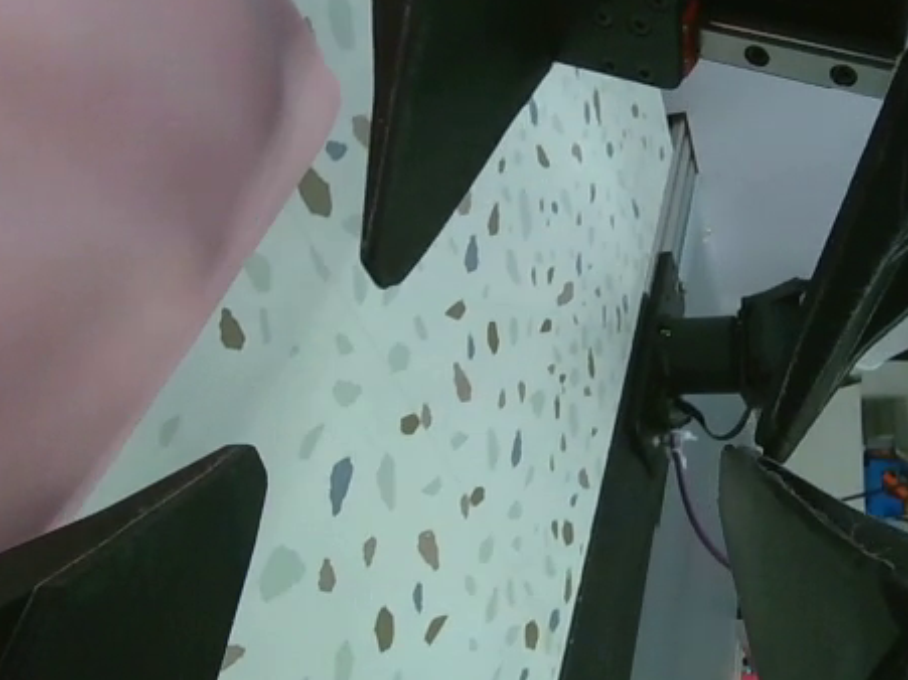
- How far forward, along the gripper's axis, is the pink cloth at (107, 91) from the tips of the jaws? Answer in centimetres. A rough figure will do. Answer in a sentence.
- Along the tool axis, the pink cloth at (107, 91) sits beyond the tool tip by 9 cm.
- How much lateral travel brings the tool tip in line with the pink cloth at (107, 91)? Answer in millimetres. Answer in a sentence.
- To be in line with the pink cloth at (107, 91), the fingertips should slide 92 mm to the left.
